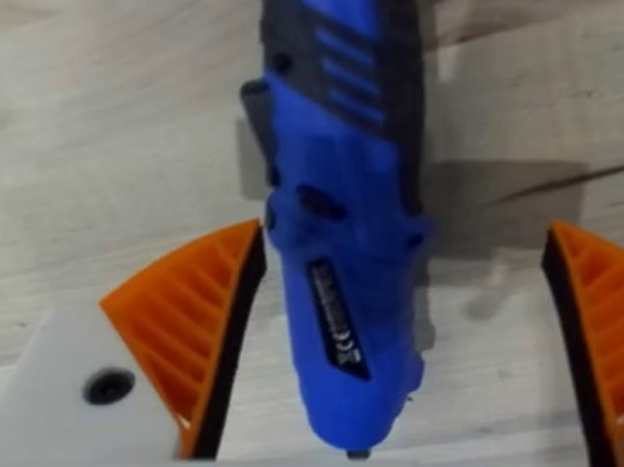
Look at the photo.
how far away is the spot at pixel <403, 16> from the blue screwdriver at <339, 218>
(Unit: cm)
6.6
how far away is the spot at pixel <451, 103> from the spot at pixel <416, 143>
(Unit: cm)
3.4
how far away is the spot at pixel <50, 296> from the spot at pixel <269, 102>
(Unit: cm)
16.7
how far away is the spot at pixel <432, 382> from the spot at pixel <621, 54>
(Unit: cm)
16.2
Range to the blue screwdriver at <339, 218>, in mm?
204
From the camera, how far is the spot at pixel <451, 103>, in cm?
22.1
